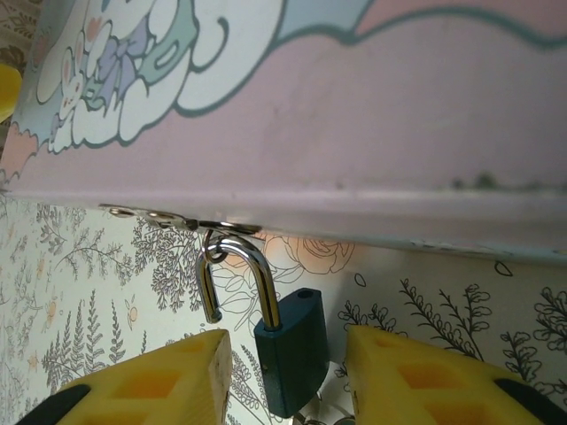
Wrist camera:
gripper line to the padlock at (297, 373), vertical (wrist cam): 0.006 meters down
